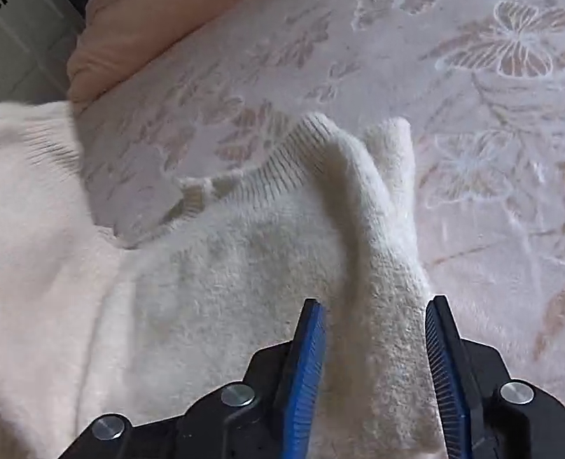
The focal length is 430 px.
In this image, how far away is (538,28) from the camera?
11.45 inches

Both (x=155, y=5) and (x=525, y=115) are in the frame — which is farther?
(x=155, y=5)

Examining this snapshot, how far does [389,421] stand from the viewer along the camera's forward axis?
0.510 ft

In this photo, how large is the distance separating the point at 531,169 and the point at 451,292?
89mm

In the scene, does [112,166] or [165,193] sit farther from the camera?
[112,166]

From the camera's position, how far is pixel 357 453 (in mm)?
162

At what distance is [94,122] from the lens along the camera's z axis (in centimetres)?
96.5

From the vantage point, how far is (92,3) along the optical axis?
1330mm

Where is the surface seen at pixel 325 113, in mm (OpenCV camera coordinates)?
(38, -105, 384)

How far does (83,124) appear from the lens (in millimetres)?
1032

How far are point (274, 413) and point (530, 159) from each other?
0.221 metres

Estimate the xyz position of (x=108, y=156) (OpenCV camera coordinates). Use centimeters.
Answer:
(-31.2, -12.2, 72.0)

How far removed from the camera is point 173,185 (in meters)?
0.484

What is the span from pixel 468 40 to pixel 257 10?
53.9 cm

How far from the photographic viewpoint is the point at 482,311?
0.192m

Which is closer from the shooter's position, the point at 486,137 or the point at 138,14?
the point at 486,137

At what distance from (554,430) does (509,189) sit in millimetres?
194

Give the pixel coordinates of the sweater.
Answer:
[246,268]
